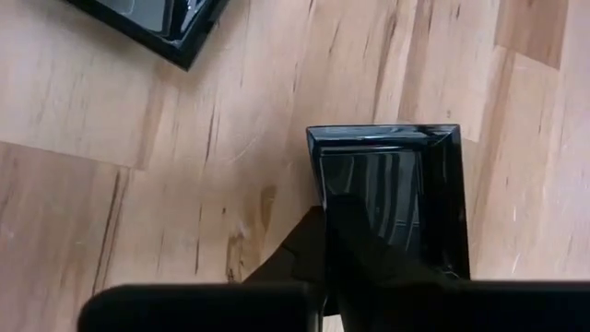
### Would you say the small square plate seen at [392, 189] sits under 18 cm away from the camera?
yep

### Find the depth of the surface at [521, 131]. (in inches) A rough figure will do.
~6 in

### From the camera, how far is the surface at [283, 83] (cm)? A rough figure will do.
~11 cm

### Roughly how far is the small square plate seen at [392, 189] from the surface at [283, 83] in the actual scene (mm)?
~58 mm

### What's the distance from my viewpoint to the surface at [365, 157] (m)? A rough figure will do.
~0.11 m

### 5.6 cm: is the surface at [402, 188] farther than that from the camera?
yep

